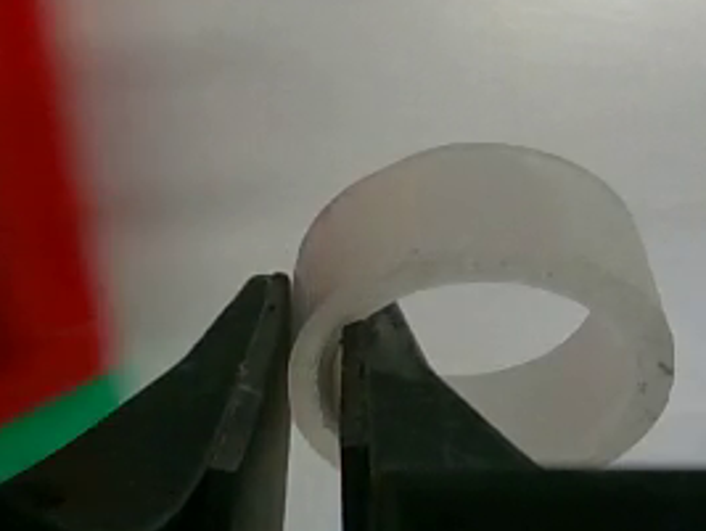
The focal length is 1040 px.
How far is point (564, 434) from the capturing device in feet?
0.483

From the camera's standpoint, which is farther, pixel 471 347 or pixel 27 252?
pixel 471 347

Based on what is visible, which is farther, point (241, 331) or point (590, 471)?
point (241, 331)

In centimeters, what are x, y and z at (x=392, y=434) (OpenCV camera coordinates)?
(0.3, 1.4, 8.9)

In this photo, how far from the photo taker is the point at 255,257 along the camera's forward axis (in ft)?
1.002

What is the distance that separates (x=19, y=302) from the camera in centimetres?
26.9

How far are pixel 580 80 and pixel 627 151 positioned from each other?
0.026 m

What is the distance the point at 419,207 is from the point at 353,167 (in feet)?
0.562

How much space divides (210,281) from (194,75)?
0.061 metres

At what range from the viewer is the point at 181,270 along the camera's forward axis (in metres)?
0.306

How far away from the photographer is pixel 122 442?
8.8cm

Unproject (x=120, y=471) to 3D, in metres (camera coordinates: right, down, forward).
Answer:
(-0.018, 0.016, 0.080)

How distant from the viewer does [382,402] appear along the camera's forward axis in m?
0.097

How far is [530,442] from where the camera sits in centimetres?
15.0

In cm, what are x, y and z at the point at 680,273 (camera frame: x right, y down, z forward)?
(9.9, 0.2, 31.2)

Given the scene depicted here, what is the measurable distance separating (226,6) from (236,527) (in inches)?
8.63

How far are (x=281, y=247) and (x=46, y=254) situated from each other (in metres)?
0.070

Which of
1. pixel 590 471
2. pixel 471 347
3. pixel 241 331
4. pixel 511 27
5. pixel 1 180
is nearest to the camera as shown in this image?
pixel 590 471

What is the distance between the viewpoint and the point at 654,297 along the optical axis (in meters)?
0.134

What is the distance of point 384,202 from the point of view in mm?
132

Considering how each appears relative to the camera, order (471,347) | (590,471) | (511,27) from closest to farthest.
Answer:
(590,471) → (511,27) → (471,347)

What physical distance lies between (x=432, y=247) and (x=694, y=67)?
7.89 inches

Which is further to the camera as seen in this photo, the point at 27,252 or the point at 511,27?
the point at 511,27
